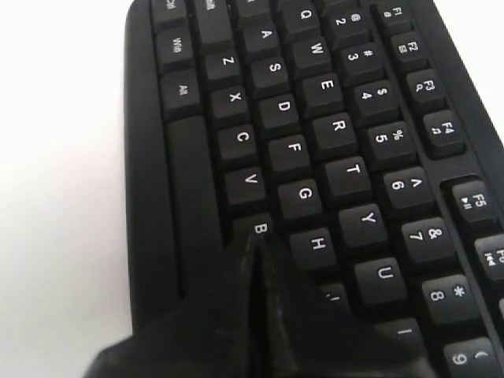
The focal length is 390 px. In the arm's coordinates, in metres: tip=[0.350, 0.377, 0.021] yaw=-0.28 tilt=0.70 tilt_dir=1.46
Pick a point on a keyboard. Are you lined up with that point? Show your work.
Keyboard: at (324, 124)
Where the gripper would land if lowered vertically: (260, 285)
Error right in the picture ≈ 0.024 m
Error up in the picture ≈ 0.060 m
Picture right, in the arm's axes = (cos(yaw), sin(yaw)) = (cos(-0.28), sin(-0.28)) = (0.961, -0.276)
Picture up, in the arm's axes = (-sin(yaw), cos(yaw)) = (0.276, 0.961)
Move = error right · picture right + error up · picture up = 0.024 · (0.961, -0.276) + 0.060 · (0.276, 0.961) = (0.040, 0.051) m
Target = tip + move = (0.350, 0.377) + (0.040, 0.051) = (0.390, 0.428) m
Distance to move = √(0.040² + 0.051²) = 0.065 m
Lined up (within 0.02 m)? 0.065 ≥ 0.02, so no
